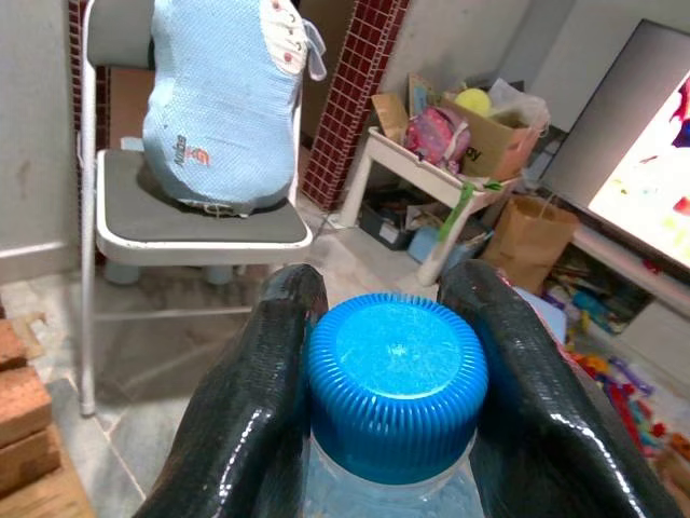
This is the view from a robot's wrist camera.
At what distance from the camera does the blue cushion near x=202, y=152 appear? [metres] 0.818 metres.
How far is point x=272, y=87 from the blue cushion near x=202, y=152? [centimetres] 21.0 centimetres.
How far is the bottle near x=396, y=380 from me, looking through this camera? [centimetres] 6.4 centimetres.
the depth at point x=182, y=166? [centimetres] 80.2 centimetres.
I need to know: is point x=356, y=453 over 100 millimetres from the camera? Nope.
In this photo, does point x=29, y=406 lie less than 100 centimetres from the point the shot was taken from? Yep.
